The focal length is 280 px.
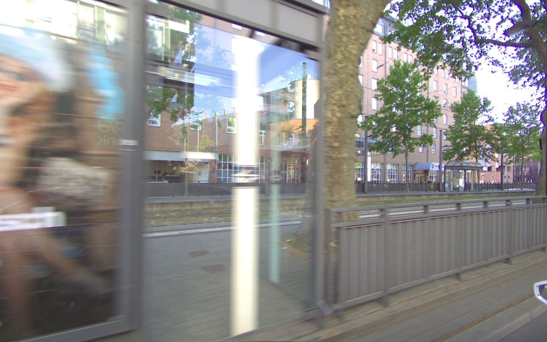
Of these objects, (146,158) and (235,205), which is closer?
(146,158)

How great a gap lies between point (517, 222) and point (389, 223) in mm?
2963

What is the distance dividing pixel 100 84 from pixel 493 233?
501cm

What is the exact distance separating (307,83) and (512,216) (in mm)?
4176

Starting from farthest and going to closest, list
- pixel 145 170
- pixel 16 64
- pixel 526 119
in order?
pixel 526 119, pixel 145 170, pixel 16 64

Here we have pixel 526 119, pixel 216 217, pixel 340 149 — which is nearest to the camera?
pixel 340 149

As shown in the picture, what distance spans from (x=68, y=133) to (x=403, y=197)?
72.5 ft

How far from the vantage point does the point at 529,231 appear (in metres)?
4.76

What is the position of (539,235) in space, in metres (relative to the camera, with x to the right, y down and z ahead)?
(4.66, 1.06, 4.96)

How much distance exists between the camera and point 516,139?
3648 cm

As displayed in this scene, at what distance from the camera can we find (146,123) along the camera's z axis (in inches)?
67.5

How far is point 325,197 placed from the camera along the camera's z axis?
4.77 m

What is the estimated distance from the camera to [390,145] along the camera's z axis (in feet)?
88.2

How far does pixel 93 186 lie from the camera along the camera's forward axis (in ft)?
4.81

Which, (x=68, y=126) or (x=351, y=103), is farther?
(x=351, y=103)

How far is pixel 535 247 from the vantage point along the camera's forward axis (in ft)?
16.6

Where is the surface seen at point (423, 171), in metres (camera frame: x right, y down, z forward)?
(26.11, -0.35, 49.59)

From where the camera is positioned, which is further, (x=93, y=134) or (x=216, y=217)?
(x=216, y=217)

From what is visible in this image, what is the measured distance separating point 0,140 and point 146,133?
633 millimetres

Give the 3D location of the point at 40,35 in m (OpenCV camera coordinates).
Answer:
(-1.22, -0.68, 1.45)

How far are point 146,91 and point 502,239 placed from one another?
511 centimetres

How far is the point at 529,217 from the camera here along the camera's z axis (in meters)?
4.77

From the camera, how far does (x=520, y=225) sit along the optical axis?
4.62 meters
